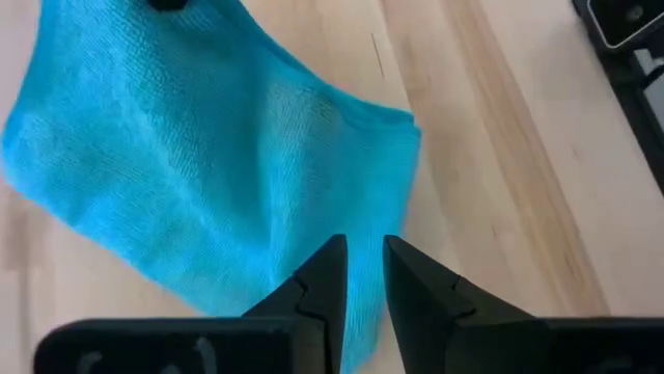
Distance and direction, both horizontal and vertical, from the gripper's aim to the towel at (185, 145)?
1: 78 millimetres right, then 23 millimetres up
2: 78 millimetres left, then 23 millimetres down
3: 78 millimetres left, then 23 millimetres up
4: 78 millimetres right, then 23 millimetres down
3
Approach-axis distance from fingertips to the towel, please.
1: 77 millimetres
2: 115 millimetres
3: 172 millimetres
4: 52 millimetres
4
